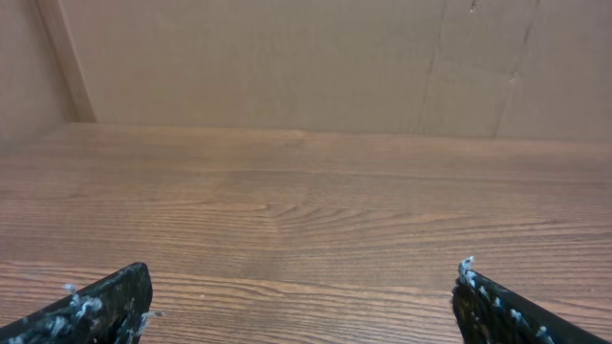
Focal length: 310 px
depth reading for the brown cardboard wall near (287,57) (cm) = 55.9
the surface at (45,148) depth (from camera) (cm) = 54.4
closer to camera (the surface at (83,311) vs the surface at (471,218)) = surface at (83,311)
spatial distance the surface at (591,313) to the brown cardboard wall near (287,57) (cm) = 52.5
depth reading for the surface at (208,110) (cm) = 62.2
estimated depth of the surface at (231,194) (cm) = 42.2
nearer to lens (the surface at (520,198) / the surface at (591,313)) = surface at (591,313)
